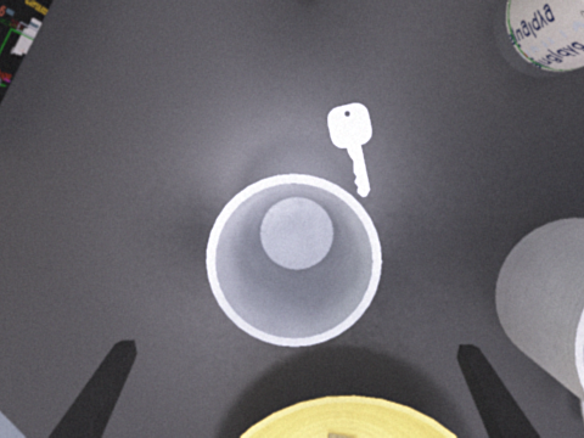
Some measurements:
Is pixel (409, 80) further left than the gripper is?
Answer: no
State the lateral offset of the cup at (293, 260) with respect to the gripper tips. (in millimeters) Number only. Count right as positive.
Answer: -2
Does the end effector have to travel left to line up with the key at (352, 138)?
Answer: no
